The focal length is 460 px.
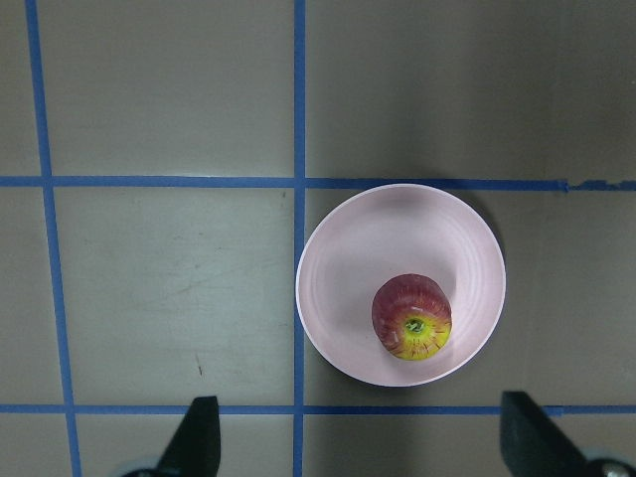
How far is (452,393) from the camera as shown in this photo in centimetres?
49.0

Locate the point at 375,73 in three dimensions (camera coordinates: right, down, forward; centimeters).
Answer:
(4.9, -15.3, 42.6)

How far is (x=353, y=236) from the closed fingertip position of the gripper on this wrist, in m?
0.30

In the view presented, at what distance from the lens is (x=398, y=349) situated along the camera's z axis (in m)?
0.41

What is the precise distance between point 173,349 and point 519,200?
38.1 cm

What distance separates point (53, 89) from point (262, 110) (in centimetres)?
19.5

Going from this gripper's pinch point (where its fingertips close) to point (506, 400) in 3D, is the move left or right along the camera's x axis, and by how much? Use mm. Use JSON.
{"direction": "right", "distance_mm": 45}

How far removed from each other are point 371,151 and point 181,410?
0.34 meters

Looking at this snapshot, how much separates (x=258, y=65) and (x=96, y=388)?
0.37 meters

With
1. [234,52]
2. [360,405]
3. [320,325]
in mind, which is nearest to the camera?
[234,52]

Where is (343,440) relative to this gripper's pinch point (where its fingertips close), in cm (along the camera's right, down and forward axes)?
(1.1, 16.3, 34.0)

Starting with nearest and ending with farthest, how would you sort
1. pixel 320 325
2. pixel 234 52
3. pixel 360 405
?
1. pixel 234 52
2. pixel 320 325
3. pixel 360 405

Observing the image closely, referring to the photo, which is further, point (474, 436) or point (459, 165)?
point (474, 436)

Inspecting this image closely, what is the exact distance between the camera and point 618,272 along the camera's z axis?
46.6 cm

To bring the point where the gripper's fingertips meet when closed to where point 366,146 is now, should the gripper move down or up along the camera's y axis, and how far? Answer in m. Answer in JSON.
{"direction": "up", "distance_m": 0.146}

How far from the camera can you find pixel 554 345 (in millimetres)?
480

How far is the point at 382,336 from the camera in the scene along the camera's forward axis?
40.7cm

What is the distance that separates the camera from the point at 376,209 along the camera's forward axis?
44.4cm

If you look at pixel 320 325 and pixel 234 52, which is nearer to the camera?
pixel 234 52

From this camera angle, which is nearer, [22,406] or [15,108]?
[15,108]

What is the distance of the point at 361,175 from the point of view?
0.45m

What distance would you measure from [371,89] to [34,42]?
0.31 metres

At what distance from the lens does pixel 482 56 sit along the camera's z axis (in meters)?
0.42

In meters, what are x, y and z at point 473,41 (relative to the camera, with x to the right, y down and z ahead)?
(0.139, -0.180, 0.422)

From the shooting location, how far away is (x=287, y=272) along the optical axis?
0.46 meters

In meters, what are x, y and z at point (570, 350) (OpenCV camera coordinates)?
(0.261, 0.118, 0.482)

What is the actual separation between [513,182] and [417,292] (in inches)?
5.98
